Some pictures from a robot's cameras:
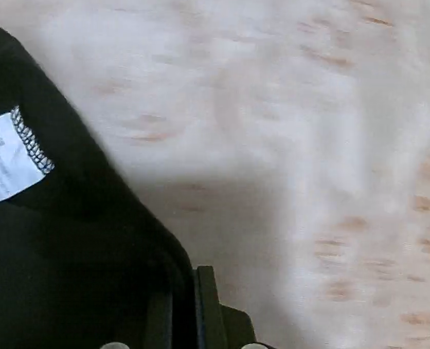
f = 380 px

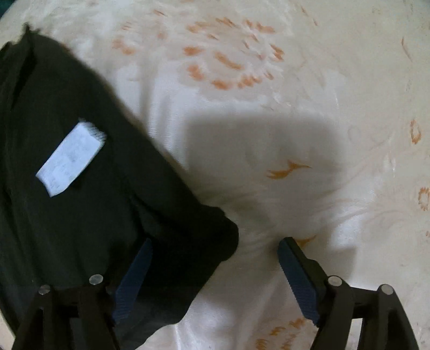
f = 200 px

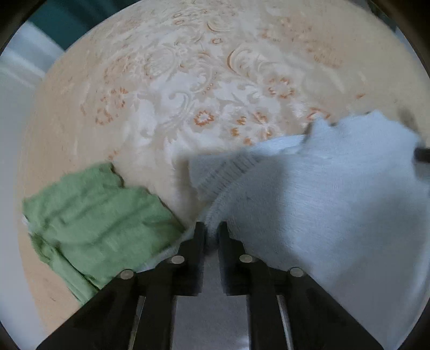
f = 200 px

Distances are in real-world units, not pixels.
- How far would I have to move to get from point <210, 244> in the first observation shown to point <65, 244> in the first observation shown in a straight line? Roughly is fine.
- It's about 57 mm.
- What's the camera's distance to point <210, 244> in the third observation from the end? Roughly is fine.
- The camera is 136 mm from point <210, 244> in the third observation from the end.
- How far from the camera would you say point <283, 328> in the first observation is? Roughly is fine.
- I'd estimate 135 mm.
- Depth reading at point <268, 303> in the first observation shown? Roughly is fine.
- Its depth is about 136 mm.
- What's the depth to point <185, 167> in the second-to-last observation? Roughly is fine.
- Approximately 124 mm.
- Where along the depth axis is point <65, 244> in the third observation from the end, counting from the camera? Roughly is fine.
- Roughly 92 mm.
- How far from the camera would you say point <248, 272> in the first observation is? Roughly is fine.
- 137 mm or so.
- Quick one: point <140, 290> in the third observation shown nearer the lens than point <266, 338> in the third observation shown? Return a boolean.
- false
